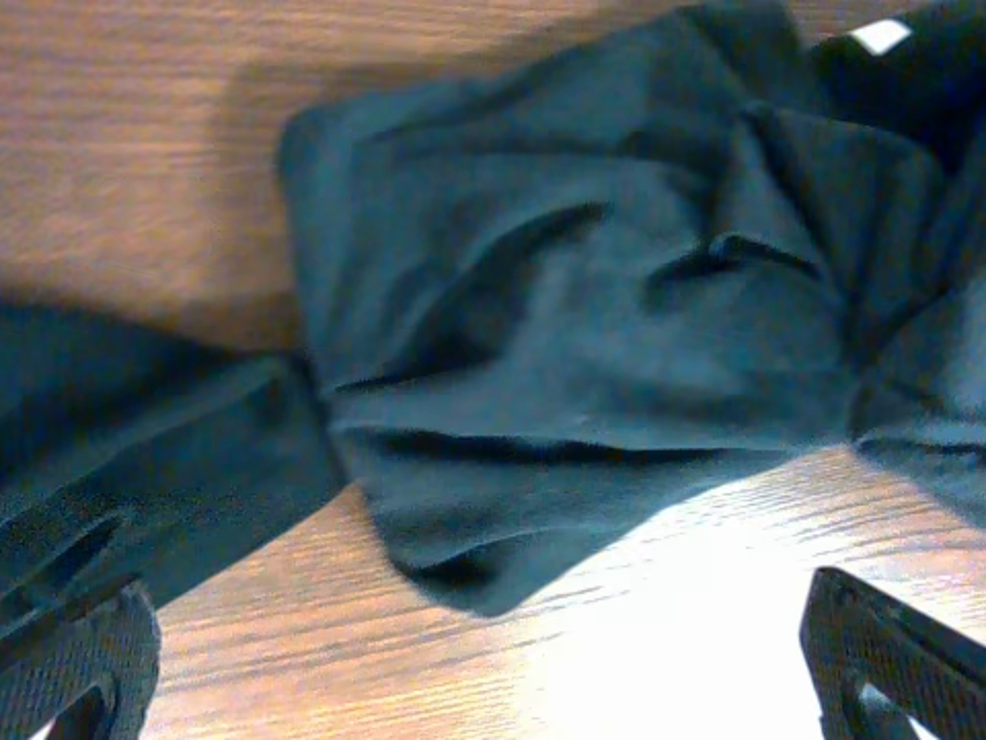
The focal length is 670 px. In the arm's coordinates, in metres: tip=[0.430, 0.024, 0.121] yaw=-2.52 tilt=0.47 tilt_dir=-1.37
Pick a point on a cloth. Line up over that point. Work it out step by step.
Cloth: at (695, 253)
Going straight down, the gripper lands at: (407, 472)
Gap right in the image ≈ 0.095 m
Gap up in the image ≈ 0.069 m
Image right, in the arm's axes = (cos(yaw), sin(yaw)) = (cos(-2.52), sin(-2.52)) = (-0.813, -0.582)
Image up, in the arm's axes = (-sin(yaw), cos(yaw)) = (0.582, -0.813)
Move = gap right × image right + gap up × image up = 0.095 × (-0.813, -0.582) + 0.069 × (0.582, -0.813) = (-0.037, -0.111) m
Target = tip + move = (0.430, 0.024) + (-0.037, -0.111) = (0.393, -0.087) m
Length of the move = √((-0.037)² + (-0.111)²) = 0.117 m
Lined up to begin with (within 0.02 m)? 0.117 ≥ 0.02, so no
